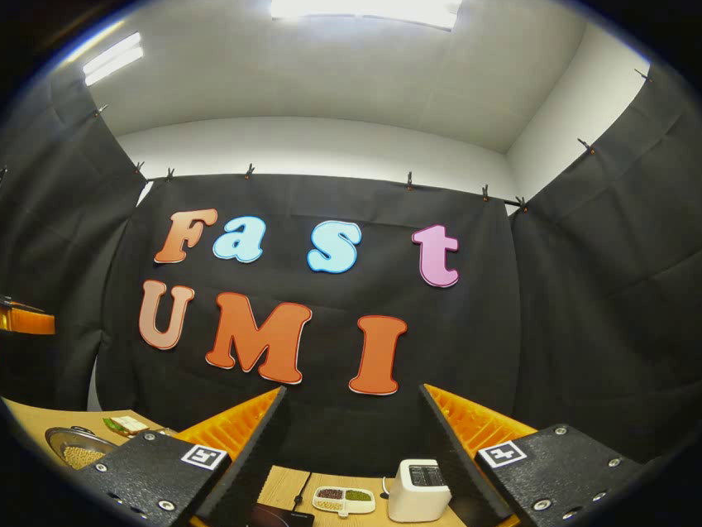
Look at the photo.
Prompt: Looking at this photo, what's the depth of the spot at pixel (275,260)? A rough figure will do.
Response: 77 cm

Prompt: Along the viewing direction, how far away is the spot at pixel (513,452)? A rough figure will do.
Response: 5 cm

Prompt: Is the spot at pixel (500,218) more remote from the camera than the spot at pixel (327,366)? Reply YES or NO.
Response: YES

